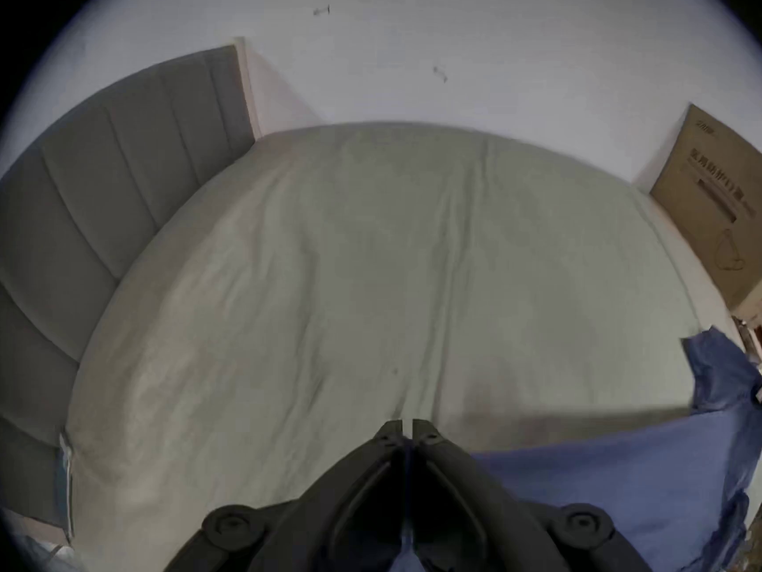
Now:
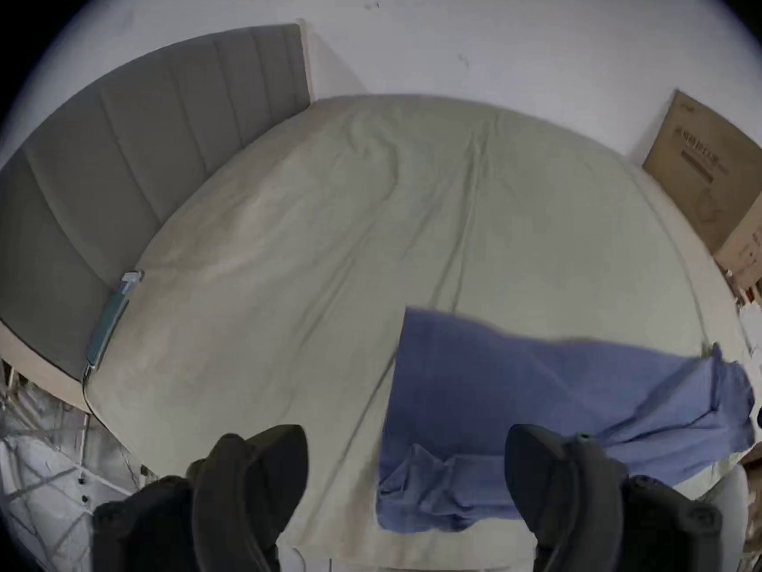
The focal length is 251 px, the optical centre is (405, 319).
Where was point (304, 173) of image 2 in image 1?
[188, 313]
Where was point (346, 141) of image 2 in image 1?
[251, 230]
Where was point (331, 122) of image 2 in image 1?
[253, 182]
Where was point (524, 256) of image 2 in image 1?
hidden
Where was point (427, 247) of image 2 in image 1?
hidden
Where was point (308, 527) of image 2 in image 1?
out of view
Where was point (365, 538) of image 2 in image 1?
out of view
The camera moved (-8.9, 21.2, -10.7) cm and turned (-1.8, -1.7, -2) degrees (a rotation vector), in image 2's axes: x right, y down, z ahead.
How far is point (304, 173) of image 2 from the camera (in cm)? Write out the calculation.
Match in image 1: (188, 313)
Lens distortion: too large to triangulate
Depth by eye ~ 34.1 cm
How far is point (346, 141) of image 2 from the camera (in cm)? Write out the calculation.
Match in image 1: (251, 230)
Lens distortion: too large to triangulate
Depth by eye ~ 41.0 cm
